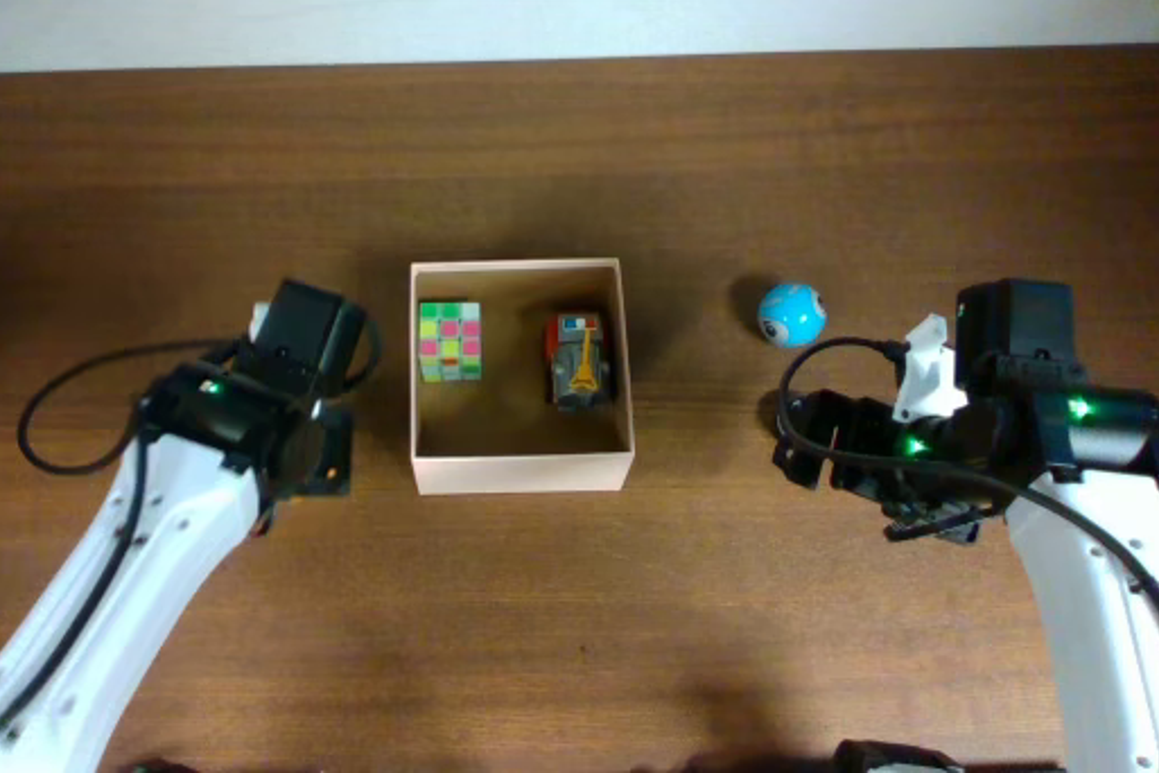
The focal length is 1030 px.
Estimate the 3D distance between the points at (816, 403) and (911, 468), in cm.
7.8
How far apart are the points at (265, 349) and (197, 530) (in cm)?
14.4
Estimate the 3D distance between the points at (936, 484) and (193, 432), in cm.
44.1
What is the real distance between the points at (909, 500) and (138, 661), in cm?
48.0
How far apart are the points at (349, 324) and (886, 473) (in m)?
0.36
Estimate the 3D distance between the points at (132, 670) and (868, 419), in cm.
48.0
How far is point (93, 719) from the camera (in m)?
0.43
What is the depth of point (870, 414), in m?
0.69
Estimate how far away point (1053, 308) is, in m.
0.58
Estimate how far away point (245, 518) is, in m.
0.53
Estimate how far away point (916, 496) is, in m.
0.66
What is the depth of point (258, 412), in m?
0.54
